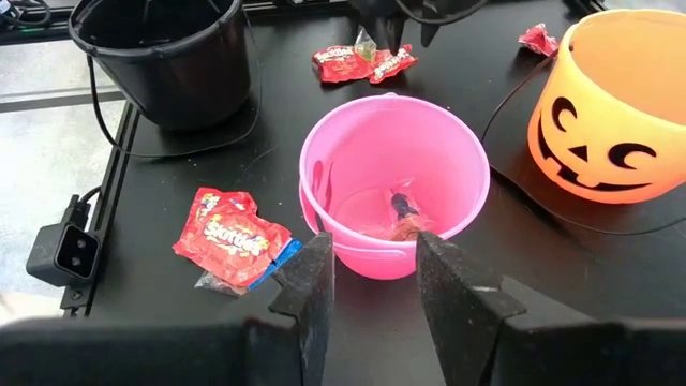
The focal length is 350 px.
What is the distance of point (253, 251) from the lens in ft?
1.063

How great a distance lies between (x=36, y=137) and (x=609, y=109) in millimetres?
2070

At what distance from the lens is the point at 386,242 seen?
229mm

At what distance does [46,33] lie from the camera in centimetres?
56.3

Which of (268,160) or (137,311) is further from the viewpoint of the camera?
(268,160)

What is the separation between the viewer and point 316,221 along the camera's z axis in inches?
10.79

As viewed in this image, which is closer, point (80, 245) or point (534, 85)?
point (80, 245)

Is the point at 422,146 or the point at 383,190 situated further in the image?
the point at 383,190

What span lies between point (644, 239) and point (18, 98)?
2414 millimetres

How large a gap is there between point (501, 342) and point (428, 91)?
0.461m

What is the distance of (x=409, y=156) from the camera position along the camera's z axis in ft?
1.127

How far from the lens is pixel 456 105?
1.531 feet

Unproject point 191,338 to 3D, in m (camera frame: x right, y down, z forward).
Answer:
(-0.015, 0.014, 0.034)

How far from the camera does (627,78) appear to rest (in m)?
0.379

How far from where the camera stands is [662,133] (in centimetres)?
26.5

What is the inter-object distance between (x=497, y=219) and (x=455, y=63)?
264 millimetres

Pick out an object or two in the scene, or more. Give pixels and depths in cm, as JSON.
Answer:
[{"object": "pink bowl", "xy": [390, 180], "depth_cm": 37.2}]

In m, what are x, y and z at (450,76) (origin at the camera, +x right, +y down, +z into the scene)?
(0.155, -0.164, 0.499)
